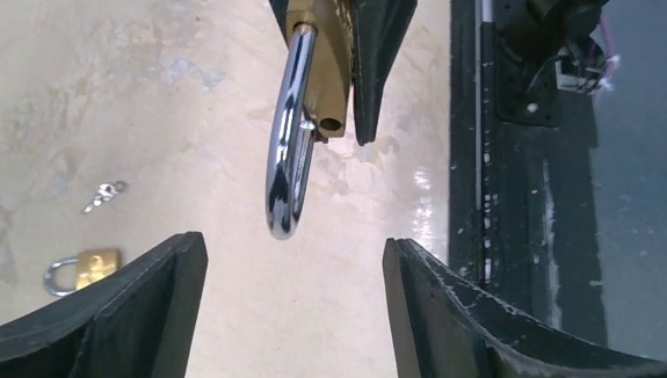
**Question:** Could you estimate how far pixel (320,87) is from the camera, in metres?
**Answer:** ~0.177 metres

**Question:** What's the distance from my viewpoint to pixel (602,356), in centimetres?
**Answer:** ~6.6 centimetres

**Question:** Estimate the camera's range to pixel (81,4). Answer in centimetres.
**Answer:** ~50.2 centimetres

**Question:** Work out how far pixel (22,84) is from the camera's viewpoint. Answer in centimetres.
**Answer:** ~46.1 centimetres

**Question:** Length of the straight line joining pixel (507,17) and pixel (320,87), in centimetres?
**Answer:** ~45.7 centimetres

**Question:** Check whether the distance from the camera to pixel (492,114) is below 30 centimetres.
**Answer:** no

